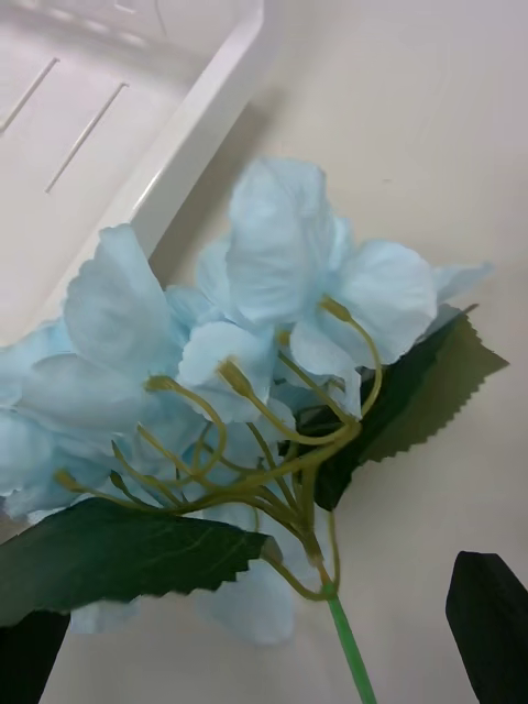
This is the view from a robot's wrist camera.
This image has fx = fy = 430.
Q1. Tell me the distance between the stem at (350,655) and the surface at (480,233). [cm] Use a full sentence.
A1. The vector from the stem at (350,655) to the surface at (480,233) has a length of 18.9 cm.

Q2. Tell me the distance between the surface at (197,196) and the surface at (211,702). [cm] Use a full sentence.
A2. The vector from the surface at (197,196) to the surface at (211,702) has a length of 22.5 cm.

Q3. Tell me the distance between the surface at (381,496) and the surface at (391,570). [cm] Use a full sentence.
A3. The vector from the surface at (381,496) to the surface at (391,570) has a length of 2.8 cm.

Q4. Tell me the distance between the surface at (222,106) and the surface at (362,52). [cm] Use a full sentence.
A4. The vector from the surface at (222,106) to the surface at (362,52) has a length of 9.8 cm.

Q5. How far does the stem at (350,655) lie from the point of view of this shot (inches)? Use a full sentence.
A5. The distance between the lens and the stem at (350,655) is 6.4 in.

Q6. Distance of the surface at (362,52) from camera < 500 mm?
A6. yes

